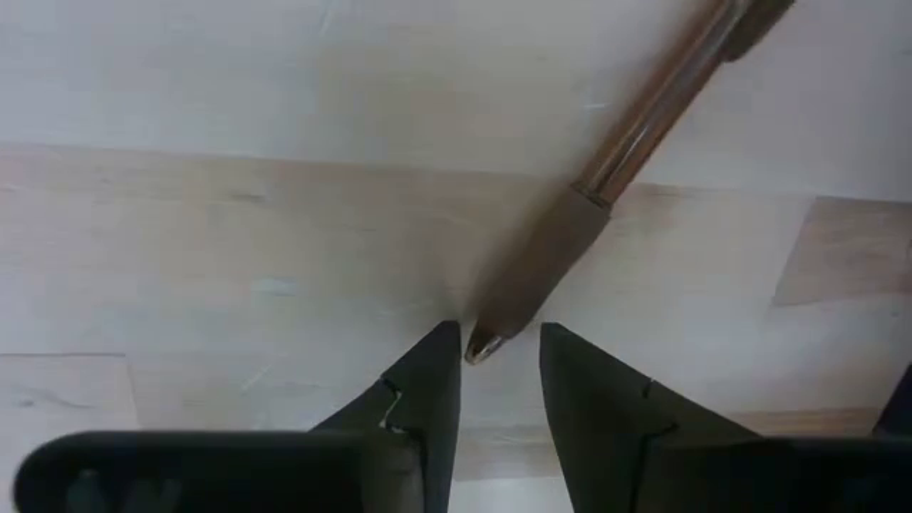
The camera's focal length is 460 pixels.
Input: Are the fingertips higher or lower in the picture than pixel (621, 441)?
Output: higher
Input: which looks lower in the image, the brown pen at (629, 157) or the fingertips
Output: the fingertips
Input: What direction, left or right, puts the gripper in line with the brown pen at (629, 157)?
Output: right
